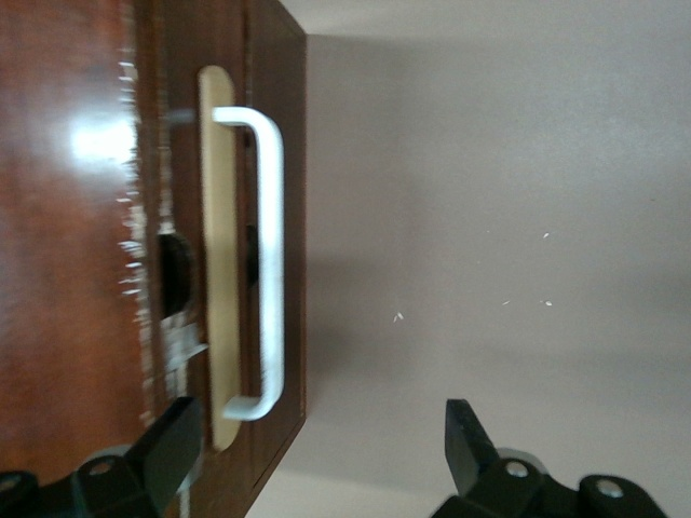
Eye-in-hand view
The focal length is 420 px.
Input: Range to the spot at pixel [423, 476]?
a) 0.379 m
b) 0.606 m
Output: a) 0.379 m
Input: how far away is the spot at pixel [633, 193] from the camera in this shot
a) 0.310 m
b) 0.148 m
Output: a) 0.310 m
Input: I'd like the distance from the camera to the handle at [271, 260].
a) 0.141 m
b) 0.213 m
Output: b) 0.213 m
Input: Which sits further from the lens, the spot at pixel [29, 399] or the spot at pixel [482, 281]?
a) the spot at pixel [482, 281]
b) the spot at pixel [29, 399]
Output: a) the spot at pixel [482, 281]
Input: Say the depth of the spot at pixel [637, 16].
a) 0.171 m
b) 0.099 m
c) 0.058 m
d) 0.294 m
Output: d) 0.294 m
